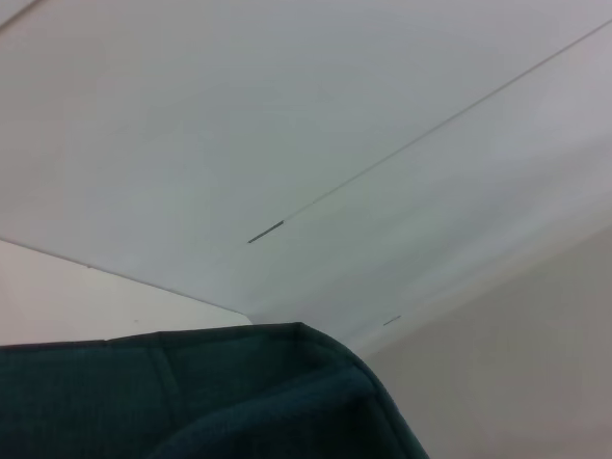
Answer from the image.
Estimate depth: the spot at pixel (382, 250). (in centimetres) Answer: 85.3
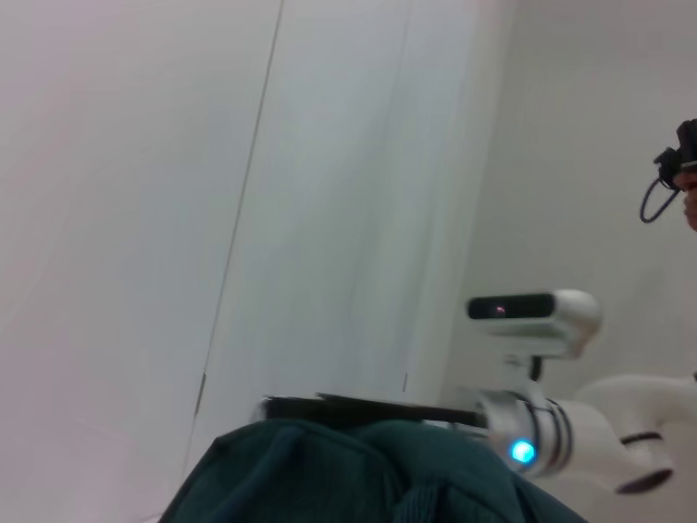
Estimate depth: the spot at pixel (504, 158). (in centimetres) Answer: 166.8
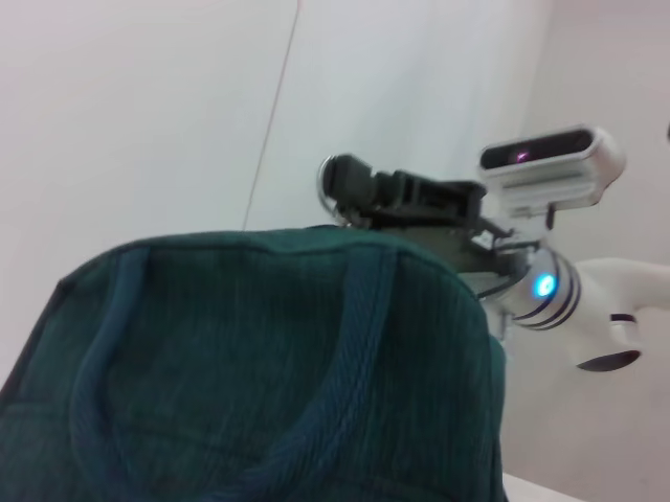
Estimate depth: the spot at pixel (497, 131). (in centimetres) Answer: 145.6
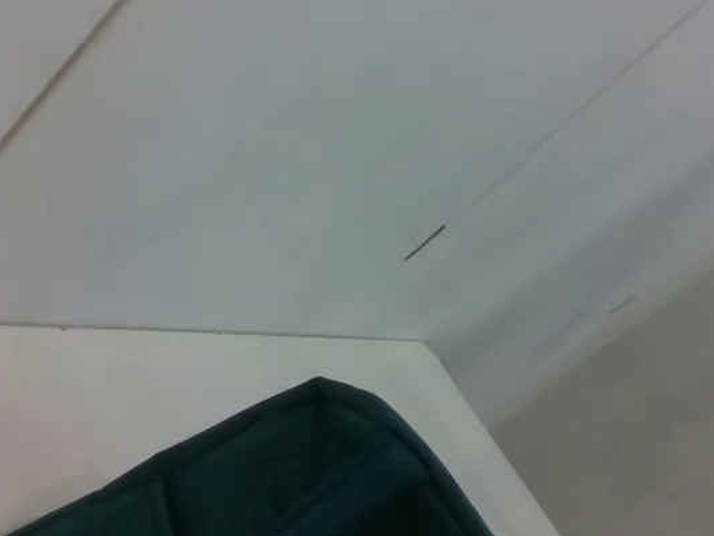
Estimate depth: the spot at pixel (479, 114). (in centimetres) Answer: 49.8
